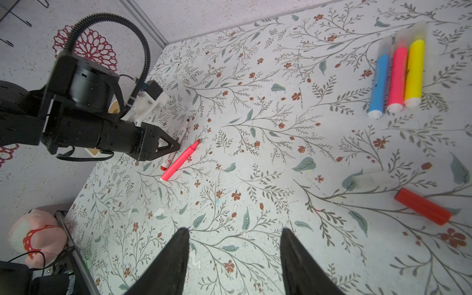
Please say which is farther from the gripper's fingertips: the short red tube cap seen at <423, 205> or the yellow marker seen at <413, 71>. yellow marker
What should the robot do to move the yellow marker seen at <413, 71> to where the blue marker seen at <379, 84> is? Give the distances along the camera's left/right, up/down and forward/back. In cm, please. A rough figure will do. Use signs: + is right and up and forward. (-3, -1, 1)
